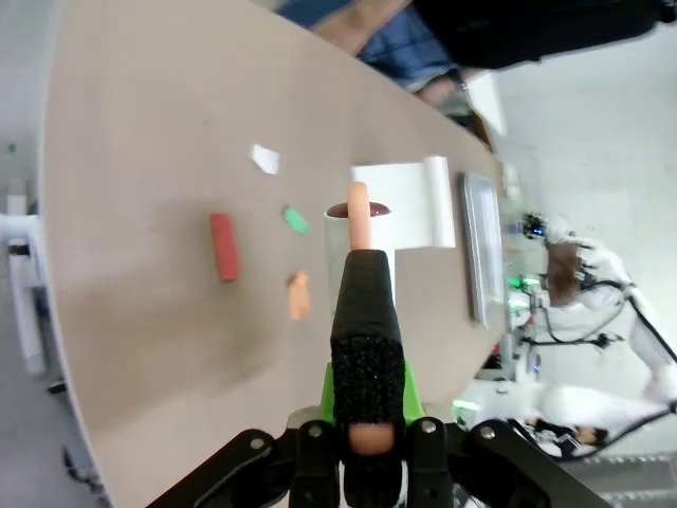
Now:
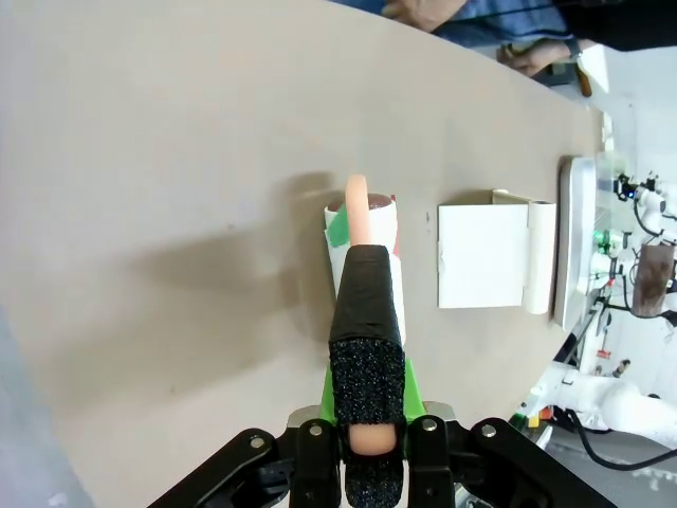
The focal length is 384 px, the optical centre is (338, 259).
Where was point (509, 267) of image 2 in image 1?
[415, 215]
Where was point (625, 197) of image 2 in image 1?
[534, 235]
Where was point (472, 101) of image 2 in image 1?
[372, 105]
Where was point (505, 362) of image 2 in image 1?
[433, 342]
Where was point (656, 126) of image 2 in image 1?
[560, 173]
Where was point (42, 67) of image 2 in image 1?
out of view
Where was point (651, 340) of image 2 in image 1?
[584, 372]
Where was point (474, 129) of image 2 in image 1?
[375, 126]
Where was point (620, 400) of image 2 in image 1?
[559, 395]
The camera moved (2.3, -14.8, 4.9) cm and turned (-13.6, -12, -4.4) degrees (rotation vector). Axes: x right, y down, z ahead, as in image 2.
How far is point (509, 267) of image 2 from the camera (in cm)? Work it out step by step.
Match in image 1: (415, 215)
Lens distortion: too large to triangulate
Depth by eye ≈ 34.4 cm
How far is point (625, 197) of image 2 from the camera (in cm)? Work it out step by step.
Match in image 1: (534, 235)
Lens distortion: too large to triangulate
Depth by eye ≈ 163.5 cm
